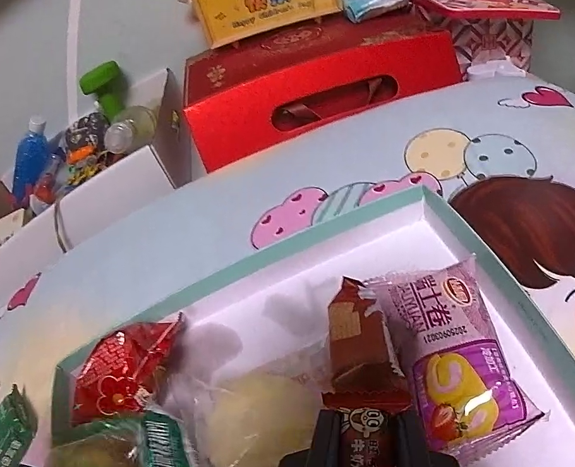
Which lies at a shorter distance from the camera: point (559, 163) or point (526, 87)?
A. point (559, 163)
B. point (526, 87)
A
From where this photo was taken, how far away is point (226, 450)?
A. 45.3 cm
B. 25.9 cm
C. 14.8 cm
C
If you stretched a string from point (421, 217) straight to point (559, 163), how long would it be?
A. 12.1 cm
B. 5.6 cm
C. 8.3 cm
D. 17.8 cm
A
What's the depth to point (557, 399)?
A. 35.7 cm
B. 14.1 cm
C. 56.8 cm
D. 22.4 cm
B
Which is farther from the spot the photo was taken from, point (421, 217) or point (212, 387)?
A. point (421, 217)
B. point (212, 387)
A
